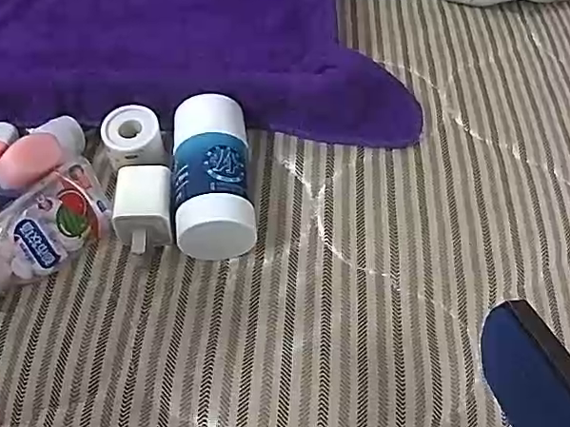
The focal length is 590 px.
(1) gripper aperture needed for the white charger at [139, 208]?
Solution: 26 mm
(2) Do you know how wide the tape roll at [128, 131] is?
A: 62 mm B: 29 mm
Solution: B
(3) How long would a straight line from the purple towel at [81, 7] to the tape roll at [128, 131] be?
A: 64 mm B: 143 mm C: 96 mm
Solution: B
